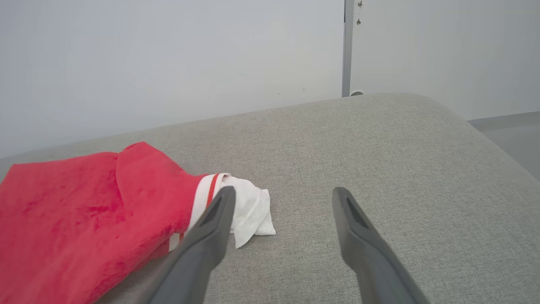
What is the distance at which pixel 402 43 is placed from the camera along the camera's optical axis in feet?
2.085

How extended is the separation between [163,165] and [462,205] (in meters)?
0.312

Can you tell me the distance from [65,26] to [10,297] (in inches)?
20.44

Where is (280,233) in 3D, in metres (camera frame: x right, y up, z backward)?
(0.011, -0.081, -0.247)

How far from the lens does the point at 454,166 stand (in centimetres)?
29.0

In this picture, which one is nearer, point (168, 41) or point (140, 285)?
point (140, 285)

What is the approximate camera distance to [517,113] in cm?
80.8

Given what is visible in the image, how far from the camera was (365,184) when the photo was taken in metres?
0.279

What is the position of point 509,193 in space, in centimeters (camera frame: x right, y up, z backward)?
(26.0, -4.6, -25.0)

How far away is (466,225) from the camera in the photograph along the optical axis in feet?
0.752

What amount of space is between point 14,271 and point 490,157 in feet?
1.748

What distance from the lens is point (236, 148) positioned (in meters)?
0.362

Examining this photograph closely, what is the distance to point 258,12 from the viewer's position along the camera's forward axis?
0.516 meters

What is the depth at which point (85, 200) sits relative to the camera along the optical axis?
0.261 m

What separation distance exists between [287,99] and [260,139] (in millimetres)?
296

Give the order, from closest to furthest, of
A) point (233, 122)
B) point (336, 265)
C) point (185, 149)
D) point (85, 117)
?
point (336, 265), point (185, 149), point (233, 122), point (85, 117)

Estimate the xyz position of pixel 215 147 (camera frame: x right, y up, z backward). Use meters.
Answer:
(-0.081, 0.007, -0.374)

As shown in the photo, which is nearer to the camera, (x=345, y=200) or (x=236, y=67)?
(x=345, y=200)

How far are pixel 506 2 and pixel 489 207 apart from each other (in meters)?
0.698

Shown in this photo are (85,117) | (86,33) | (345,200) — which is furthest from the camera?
(85,117)

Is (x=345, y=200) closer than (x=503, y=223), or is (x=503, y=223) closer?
(x=345, y=200)

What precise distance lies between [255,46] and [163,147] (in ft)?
1.027

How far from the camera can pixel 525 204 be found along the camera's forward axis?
23.7 cm
